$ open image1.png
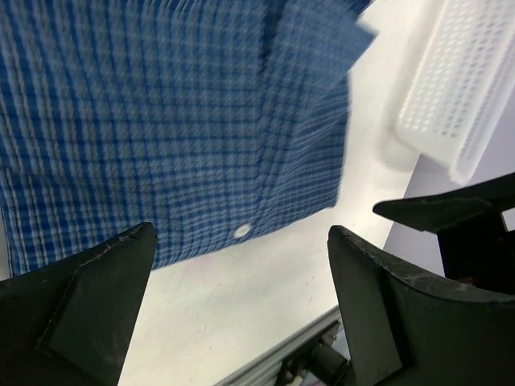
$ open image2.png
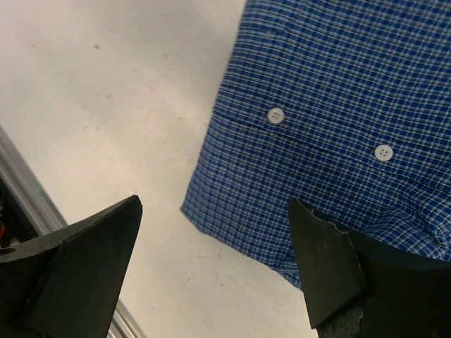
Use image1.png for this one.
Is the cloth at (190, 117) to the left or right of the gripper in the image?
left
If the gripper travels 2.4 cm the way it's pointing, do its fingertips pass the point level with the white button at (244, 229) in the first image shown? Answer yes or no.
no
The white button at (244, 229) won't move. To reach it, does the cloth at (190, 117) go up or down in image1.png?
down
